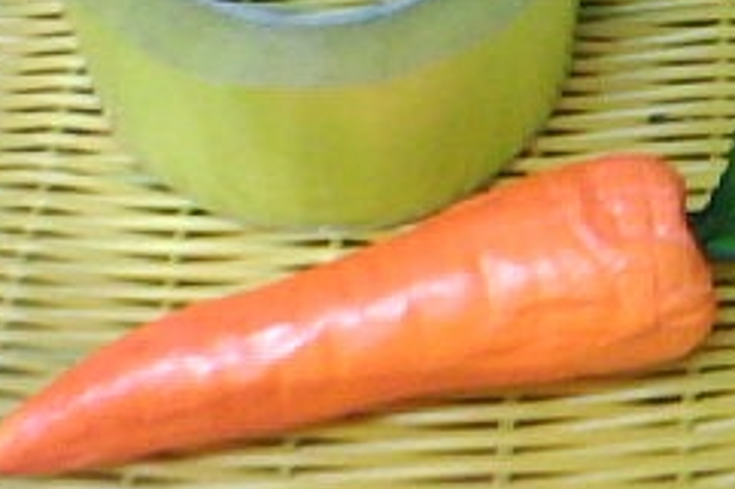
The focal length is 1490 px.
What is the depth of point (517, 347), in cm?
27.7
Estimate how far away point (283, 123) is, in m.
0.282
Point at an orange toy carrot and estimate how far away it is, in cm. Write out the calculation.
Pixel: (569, 268)
Endpoints: (39, 392), (700, 245)
Span in the image = sqrt((700 - 39)**2 + (392 - 245)**2) = 677 px
Physical span ~ 12.6 cm
Distance from the camera = focal length * physical span / span in the image = 1490 * 12.6 / 677 = 27.7 cm
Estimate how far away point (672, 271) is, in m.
0.274
